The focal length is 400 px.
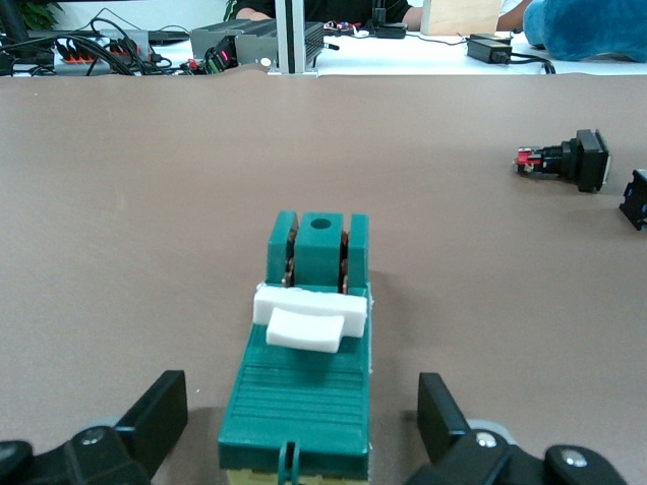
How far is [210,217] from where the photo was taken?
27.3 centimetres

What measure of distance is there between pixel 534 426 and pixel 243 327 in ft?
0.42

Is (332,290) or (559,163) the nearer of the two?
(332,290)

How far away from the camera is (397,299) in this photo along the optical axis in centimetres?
20.3

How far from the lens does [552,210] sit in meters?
0.28

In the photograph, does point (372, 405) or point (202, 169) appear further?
point (202, 169)

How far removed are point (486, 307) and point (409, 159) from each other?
0.19 meters

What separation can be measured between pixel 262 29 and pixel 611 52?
0.70m

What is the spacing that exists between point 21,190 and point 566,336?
384mm

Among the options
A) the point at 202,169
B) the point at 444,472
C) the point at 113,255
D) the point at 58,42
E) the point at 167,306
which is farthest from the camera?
the point at 58,42

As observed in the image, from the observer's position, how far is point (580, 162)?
0.30 metres

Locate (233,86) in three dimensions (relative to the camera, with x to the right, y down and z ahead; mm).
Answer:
(-133, -231, 586)

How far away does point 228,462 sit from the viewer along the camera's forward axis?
0.11 meters

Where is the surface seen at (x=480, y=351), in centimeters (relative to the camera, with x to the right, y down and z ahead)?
(7.0, 4.9, 17.4)

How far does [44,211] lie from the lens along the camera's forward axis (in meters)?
0.28

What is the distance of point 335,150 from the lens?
1.223 ft

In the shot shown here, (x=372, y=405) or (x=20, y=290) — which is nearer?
(x=372, y=405)

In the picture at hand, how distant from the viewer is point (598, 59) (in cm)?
81.5

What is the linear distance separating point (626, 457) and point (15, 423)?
0.22 m

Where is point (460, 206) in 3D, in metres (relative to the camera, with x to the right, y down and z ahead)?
(0.098, -0.026, 0.283)

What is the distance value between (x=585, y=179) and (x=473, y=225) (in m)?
0.11

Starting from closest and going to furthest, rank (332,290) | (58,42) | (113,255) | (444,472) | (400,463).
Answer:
(444,472)
(400,463)
(332,290)
(113,255)
(58,42)

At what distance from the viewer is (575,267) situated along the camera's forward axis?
0.730ft
